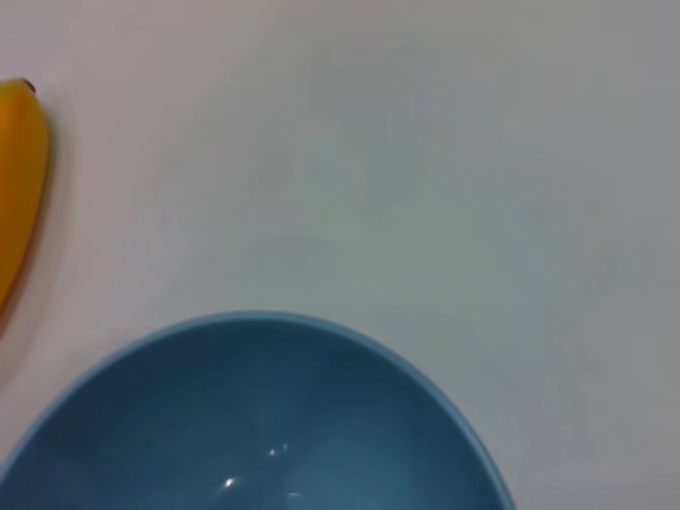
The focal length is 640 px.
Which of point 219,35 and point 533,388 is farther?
point 219,35

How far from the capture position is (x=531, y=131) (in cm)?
28.9

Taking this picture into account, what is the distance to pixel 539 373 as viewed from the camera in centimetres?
23.8

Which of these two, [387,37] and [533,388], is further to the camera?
[387,37]

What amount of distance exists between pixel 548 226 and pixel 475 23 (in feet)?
0.396

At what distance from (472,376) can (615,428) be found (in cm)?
5.1

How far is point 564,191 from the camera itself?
273 mm

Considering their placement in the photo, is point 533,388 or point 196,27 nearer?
point 533,388

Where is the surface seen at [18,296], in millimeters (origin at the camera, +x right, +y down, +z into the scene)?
(-141, 17, 280)

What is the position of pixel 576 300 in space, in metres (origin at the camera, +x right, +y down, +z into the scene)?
(0.088, 0.017, 0.249)

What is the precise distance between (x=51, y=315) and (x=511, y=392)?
0.190 meters

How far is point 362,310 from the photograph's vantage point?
0.258 meters

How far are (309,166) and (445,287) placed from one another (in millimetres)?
86

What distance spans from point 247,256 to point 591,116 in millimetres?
165

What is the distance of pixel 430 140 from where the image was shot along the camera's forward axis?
0.293m

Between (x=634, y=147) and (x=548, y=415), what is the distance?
0.126 m

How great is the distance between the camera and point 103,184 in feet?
0.990

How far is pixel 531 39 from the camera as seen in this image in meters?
0.315

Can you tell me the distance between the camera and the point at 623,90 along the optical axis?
0.294 m

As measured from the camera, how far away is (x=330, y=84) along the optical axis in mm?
316

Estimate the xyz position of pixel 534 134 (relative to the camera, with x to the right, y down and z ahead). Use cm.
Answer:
(8.4, -5.4, 28.8)
